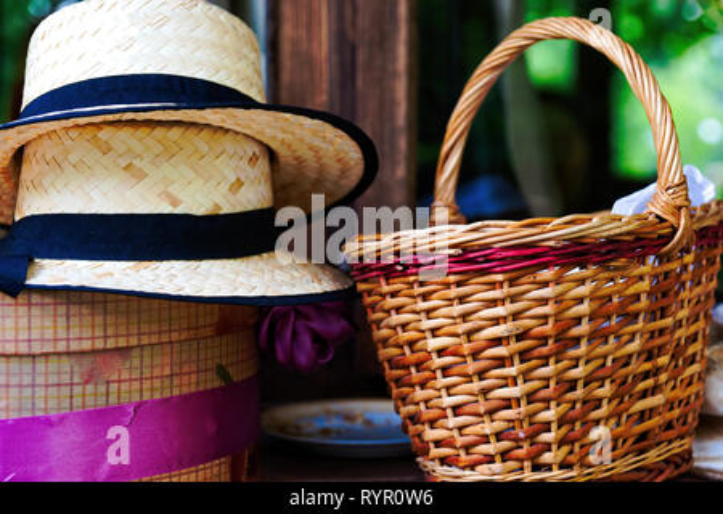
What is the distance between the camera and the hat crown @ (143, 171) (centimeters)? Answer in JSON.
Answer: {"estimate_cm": 66.6}
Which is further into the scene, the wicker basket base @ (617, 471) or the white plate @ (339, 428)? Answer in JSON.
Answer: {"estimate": "white plate"}
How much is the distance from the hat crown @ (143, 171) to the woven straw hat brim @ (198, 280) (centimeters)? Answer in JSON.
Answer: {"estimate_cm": 8.6}
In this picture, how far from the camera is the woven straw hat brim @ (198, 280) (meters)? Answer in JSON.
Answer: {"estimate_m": 0.647}
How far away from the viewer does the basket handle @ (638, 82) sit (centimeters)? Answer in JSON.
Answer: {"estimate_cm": 67.2}
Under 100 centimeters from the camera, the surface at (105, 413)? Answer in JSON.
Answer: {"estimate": true}
